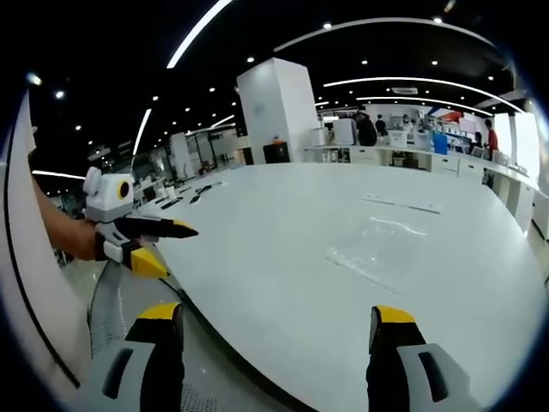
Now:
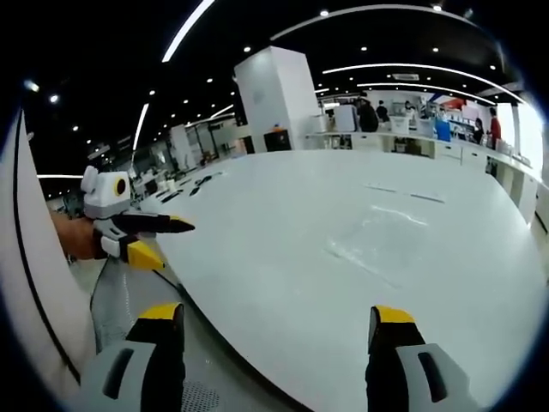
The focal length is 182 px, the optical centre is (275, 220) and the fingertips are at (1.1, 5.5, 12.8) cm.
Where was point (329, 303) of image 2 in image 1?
[330, 309]
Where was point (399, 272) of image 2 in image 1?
[398, 279]
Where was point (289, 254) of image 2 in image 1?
[290, 262]
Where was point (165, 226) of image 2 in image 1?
[168, 231]
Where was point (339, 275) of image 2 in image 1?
[339, 283]
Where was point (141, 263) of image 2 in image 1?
[144, 271]
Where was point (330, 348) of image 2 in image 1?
[331, 352]
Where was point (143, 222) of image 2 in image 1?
[146, 226]
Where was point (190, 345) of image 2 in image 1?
[189, 345]
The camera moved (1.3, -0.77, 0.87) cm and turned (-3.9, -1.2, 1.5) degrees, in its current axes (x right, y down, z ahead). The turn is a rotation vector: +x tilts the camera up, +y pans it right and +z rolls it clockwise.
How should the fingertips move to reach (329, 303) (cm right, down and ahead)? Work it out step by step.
Match in image 1: (330, 309)
Lens distortion: too large to triangulate
Estimated depth ≈ 23.8 cm
Right of the camera ≈ 8.0 cm
Down from the camera ≈ 12.2 cm
From the fingertips = (right, down, depth) − fingertips = (8.0, 12.2, 23.8) − (1.1, 5.5, 12.8) = (6.9, 6.7, 11.0) cm
Between the fingers? no
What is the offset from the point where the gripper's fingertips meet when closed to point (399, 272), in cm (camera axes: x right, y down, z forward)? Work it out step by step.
Match in image 1: (398, 279)
Lens distortion: too large to triangulate
Estimated depth ≈ 24.3 cm
Right of the camera ≈ 20.9 cm
Down from the camera ≈ 8.8 cm
From the fingertips = (right, down, depth) − fingertips = (20.9, 8.8, 24.3) − (1.1, 5.5, 12.8) = (19.8, 3.3, 11.5) cm
Between the fingers? no
